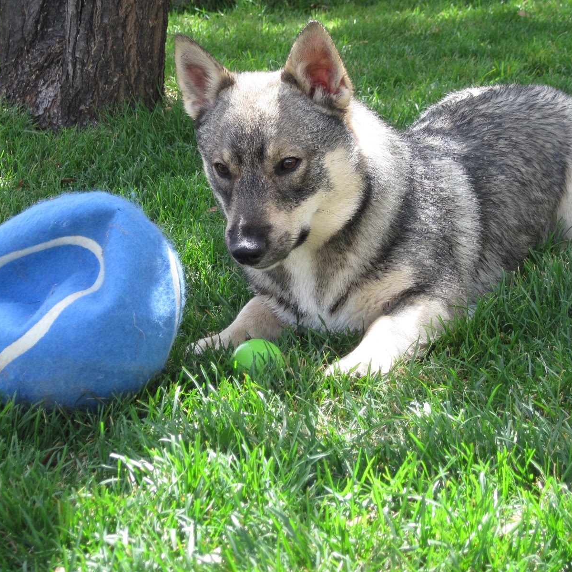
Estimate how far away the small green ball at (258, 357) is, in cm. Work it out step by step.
Edge pixels: (232, 359), (280, 350)
Actual size ≈ 19.2 cm
Size in pixels = sqrt((280 - 232)^2 + (359 - 350)^2) = 49 px
Focal length ≈ 700 px
Distance = focal length * actual size / size in pixels = 700 * 19.2 / 49 = 274.3 cm
